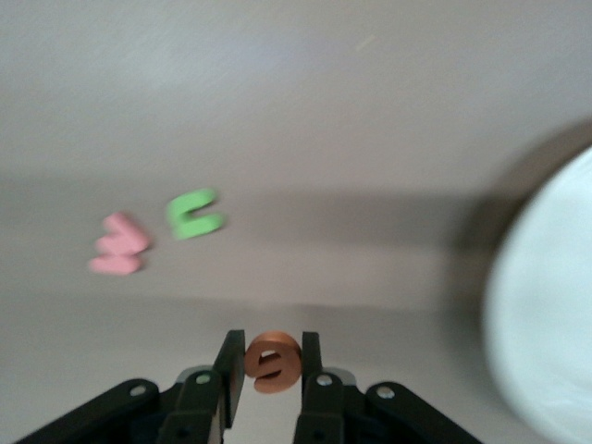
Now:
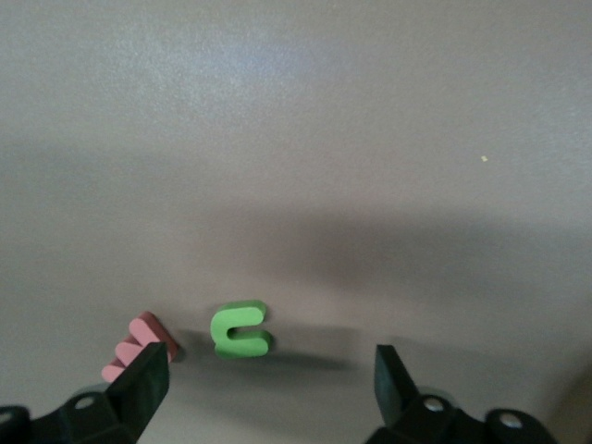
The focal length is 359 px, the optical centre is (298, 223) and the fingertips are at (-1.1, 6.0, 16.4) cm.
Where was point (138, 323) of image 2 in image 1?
[115, 219]
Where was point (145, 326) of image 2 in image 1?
[122, 222]
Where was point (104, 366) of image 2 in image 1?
[91, 259]
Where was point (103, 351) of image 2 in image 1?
[86, 246]
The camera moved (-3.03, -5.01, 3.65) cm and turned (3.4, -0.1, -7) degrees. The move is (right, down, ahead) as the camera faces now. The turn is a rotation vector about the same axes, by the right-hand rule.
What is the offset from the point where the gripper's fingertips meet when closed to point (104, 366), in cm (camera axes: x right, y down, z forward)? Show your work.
Same point in image 1: (91, 259)
Lens distortion: small
With the camera's turn undone = (91, 259) rotated by (-3.4, 0.1, 7) degrees = (87, 255)
Disparity in y = 255 - 366 = -111 px
Pixels from centre = 255 - 223 = 32 px
Depth = (focal length * move down - pixels from centre * move ahead) / disparity = (359 * (-5.01) - 32 * 3.65) / (-111) = (-1798.59 - 116.8) / (-111) = -1915.39 / (-111) = 17.3 cm
Right of the camera = (x - centre x) * depth / focal length = (104 - 298) * 17.3 / 359 = -9.3 cm
Down from the camera = (y - centre y) * depth / focal length = (366 - 223) * 17.3 / 359 = 6.9 cm
Offset = (right, down, depth) - fingertips = (-9.3, 6.9, 17.3) - (-1.1, 6.0, 16.4) = (-8.2, 0.9, 0.9) cm
Would the fingertips close on that exact spot? no
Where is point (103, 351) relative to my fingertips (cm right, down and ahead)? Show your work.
Same point in image 1: (86, 246)
Lens distortion: small
With the camera's turn undone = (86, 246) rotated by (-3.4, 0.1, 7) degrees = (84, 241)
Disparity in y = 241 - 351 = -110 px
Pixels from centre = 241 - 223 = 18 px
Depth = (focal length * move down - pixels from centre * move ahead) / disparity = (359 * (-5.01) - 18 * 3.65) / (-110) = (-1798.59 - 65.7) / (-110) = -1864.29 / (-110) = 16.9 cm
Right of the camera: about -9.3 cm
Down from the camera: about 6.1 cm
Offset = (right, down, depth) - fingertips = (-9.3, 6.1, 16.9) - (-1.1, 6.0, 16.4) = (-8.2, 0.1, 0.5) cm
Would the fingertips close on that exact spot? no
